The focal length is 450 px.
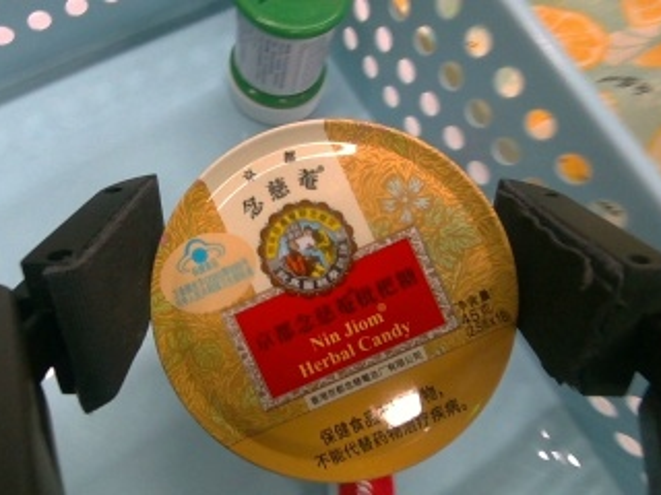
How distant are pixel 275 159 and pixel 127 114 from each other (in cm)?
13.3

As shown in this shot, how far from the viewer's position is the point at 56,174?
0.168 meters

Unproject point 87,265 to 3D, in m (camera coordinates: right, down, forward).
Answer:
(-0.035, 0.003, 0.062)

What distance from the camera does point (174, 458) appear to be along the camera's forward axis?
15.2cm

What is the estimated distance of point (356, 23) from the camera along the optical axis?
17.4cm

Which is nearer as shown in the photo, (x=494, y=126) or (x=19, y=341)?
(x=19, y=341)

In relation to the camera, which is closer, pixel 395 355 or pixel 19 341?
pixel 19 341

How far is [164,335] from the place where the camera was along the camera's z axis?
0.244 ft

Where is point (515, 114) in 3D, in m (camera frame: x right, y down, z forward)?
(0.053, -0.038, 0.133)

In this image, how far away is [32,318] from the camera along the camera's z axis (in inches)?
2.43

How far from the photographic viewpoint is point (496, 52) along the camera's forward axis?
0.421ft

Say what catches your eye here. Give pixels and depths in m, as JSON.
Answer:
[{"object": "round candy tin", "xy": [333, 293], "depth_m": 0.076}]

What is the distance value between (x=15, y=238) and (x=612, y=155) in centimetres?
19.5

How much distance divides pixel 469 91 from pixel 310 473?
12.0cm

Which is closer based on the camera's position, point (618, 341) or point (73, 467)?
point (618, 341)

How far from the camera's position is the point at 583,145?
0.396ft

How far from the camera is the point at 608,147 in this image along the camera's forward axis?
0.380ft

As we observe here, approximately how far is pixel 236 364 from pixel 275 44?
0.111 metres
